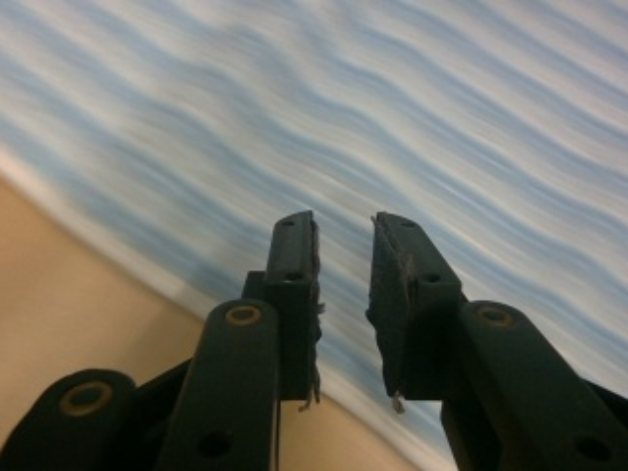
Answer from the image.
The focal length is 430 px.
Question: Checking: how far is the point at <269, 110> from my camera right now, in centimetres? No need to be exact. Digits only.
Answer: 16

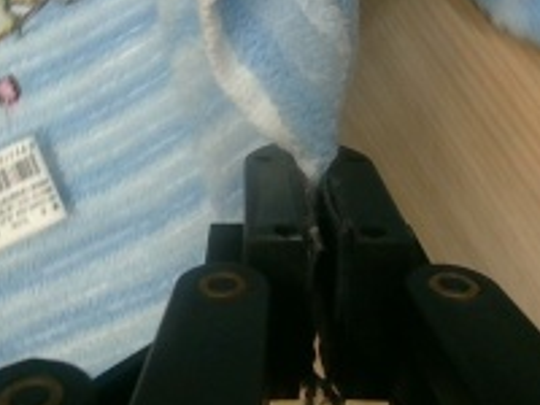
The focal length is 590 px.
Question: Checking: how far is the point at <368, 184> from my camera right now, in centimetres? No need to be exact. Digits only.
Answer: 10

